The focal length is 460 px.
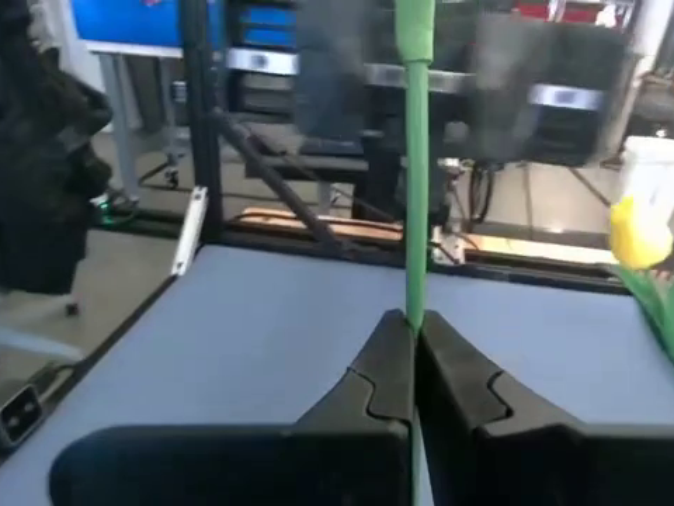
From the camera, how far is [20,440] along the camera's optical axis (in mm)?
444

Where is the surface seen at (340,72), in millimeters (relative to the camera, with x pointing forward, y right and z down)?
(199, 2, -79)

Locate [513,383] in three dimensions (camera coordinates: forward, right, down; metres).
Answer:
(0.068, 0.027, 0.020)

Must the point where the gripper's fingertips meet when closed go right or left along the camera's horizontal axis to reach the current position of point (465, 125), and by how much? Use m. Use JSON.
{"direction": "right", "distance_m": 0.041}

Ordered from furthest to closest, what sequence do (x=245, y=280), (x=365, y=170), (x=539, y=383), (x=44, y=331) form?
(x=44, y=331)
(x=365, y=170)
(x=245, y=280)
(x=539, y=383)

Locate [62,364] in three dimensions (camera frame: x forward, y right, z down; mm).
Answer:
(517, -301, 123)

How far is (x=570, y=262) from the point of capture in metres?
0.80

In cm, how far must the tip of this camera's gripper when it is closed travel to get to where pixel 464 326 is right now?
56.2

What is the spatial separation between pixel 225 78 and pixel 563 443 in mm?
223

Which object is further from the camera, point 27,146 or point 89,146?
point 27,146

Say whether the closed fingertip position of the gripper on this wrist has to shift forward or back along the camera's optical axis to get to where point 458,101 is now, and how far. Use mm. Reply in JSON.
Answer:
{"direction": "forward", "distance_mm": 94}

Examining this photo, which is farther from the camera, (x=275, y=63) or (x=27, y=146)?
(x=27, y=146)

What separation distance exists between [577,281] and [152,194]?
267.5 cm

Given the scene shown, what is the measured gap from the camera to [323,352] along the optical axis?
1.916 feet

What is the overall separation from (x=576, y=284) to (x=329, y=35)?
0.70m

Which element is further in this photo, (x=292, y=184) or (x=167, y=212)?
(x=292, y=184)

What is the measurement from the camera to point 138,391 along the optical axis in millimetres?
517

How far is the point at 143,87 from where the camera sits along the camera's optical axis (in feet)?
10.21

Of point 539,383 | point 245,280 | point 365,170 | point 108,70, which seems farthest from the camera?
point 108,70

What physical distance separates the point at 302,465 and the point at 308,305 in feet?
2.10

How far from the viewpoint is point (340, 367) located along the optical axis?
1.831 feet

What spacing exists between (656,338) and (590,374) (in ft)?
0.53

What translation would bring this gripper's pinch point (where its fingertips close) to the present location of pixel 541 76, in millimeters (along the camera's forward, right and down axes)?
(85, 71, -97)

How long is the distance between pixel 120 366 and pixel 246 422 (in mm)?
180

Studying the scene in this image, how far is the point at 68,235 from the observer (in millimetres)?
1374

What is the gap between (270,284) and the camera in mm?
718

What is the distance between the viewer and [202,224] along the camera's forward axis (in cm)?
80.6
